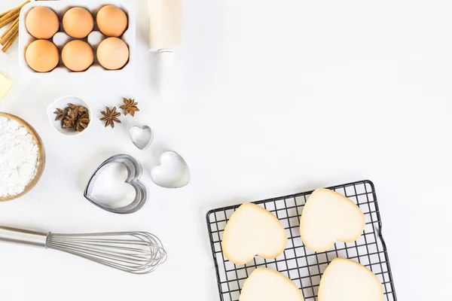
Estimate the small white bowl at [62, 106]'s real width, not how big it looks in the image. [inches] 2.3 inches
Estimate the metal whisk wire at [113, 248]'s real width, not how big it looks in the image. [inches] 1.9 inches
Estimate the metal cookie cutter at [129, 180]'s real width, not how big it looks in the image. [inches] 3.2 inches
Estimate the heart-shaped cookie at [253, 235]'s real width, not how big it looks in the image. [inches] 3.3 inches
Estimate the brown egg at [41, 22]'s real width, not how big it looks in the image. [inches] 1.7 inches
